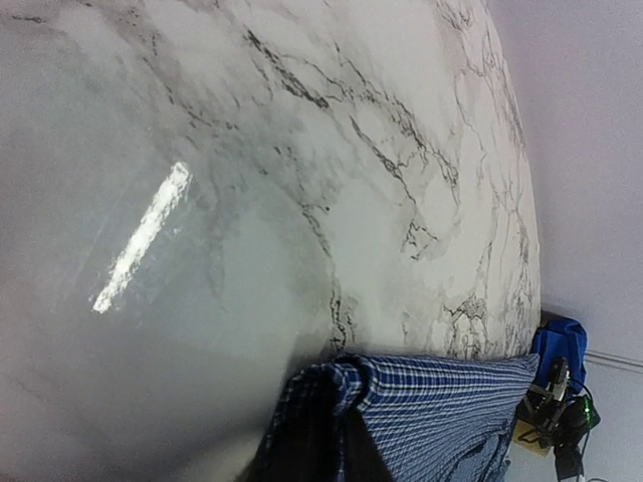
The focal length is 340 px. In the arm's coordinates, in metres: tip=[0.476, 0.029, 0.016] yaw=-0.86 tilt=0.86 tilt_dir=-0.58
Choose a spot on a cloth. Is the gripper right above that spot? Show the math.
Cloth: at (436, 416)
Spot straight below the gripper: (307, 410)
Error right in the picture ≈ 0.074 m
Error up in the picture ≈ -0.047 m
Picture right, in the arm's axes = (cos(yaw), sin(yaw)) = (cos(-0.86), sin(-0.86)) = (0.652, -0.758)
Picture up, in the arm's axes = (-sin(yaw), cos(yaw)) = (0.758, 0.652)
Move = error right × picture right + error up × picture up = 0.074 × (0.652, -0.758) + (-0.047) × (0.758, 0.652) = (0.013, -0.087) m
New position = tip + move = (0.476, 0.029) + (0.013, -0.087) = (0.489, -0.058) m
Length of the move = √(0.013² + (-0.087)²) = 0.088 m
Lined up (within 0.02 m)? 0.088 ≥ 0.02, so no
